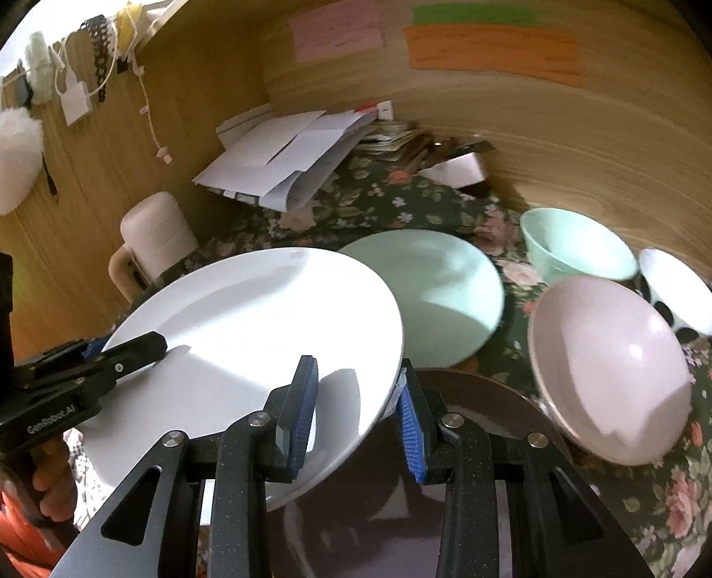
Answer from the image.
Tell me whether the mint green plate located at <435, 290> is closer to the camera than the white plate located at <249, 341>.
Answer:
no
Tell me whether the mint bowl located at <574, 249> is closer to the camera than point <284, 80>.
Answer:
yes
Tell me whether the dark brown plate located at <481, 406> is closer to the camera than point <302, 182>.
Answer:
yes
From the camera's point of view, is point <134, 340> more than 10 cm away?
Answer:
yes
